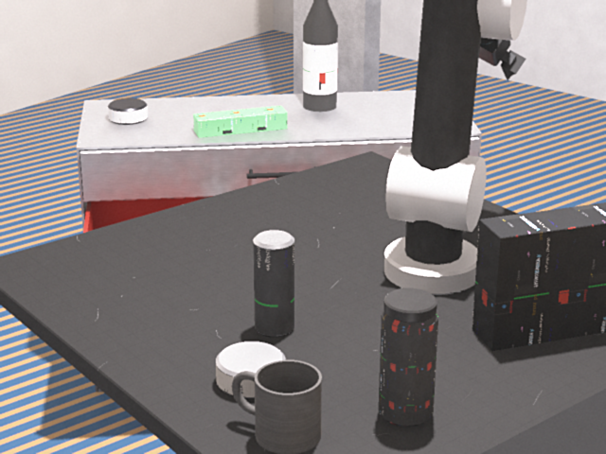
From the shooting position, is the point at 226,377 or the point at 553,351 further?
the point at 553,351

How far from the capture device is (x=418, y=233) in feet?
5.597

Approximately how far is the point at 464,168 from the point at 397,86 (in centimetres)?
316.4

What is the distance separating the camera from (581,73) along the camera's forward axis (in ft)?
15.244

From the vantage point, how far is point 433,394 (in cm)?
140.2

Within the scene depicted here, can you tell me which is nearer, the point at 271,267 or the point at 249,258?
the point at 271,267

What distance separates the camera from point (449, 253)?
1.714 meters

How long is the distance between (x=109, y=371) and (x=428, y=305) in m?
0.425

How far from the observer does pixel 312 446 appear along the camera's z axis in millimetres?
1364

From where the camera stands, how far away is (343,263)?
179.9 centimetres

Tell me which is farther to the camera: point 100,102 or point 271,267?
point 100,102

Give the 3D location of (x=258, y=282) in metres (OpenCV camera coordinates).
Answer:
(-0.058, 0.071, 1.569)

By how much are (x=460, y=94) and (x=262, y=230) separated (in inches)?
16.82

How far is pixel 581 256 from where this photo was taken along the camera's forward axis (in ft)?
5.078

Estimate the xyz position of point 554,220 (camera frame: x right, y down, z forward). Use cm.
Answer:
(31.9, -0.8, 154.5)

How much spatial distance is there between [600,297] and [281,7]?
13.384 feet

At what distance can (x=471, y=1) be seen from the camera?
1603 millimetres
